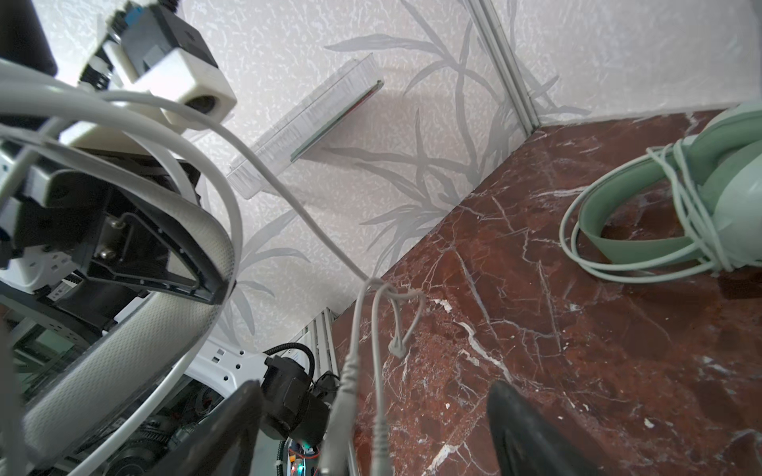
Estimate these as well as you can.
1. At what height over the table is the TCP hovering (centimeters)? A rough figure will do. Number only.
26
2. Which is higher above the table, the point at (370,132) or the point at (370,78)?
point at (370,78)
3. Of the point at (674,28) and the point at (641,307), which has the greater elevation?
point at (674,28)
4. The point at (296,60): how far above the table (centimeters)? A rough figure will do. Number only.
46
